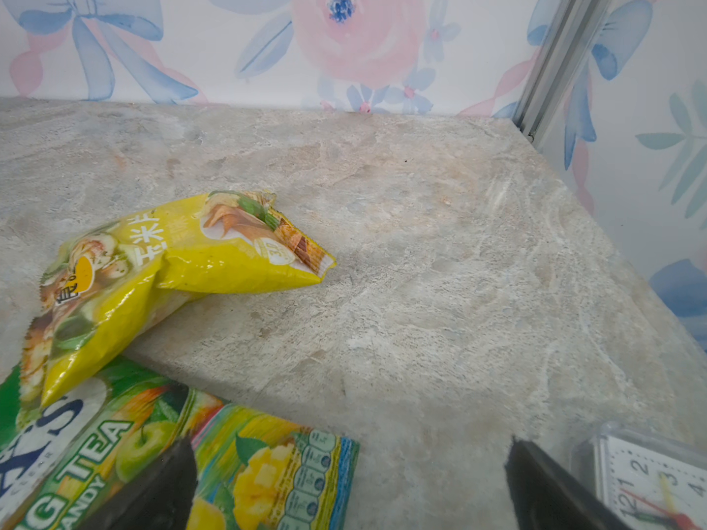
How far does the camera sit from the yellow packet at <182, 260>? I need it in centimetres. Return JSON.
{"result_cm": 14.2}
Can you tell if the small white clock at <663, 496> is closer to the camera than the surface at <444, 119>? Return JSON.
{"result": true}
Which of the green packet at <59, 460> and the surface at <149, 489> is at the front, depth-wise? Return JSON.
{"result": "surface at <149, 489>"}
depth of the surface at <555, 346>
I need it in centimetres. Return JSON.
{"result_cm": 20.5}
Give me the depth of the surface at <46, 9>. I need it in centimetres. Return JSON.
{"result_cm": 32.7}
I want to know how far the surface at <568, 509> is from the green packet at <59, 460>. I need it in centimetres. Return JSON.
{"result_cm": 16.7}
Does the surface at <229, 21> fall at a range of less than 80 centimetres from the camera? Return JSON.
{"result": true}
